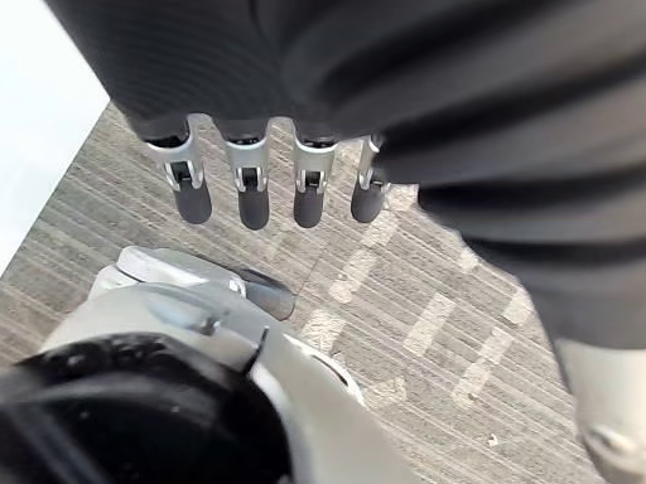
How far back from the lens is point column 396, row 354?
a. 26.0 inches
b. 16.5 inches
a. 26.0 inches
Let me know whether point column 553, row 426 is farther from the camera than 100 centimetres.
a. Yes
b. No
b. No
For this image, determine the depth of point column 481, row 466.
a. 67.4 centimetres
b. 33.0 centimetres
a. 67.4 centimetres
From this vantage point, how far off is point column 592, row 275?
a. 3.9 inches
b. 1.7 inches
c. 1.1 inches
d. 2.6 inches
d. 2.6 inches
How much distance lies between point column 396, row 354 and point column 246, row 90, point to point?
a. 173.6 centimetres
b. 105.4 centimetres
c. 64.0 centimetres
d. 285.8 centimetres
c. 64.0 centimetres
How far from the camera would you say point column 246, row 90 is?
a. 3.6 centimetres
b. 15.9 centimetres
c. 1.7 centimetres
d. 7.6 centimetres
d. 7.6 centimetres
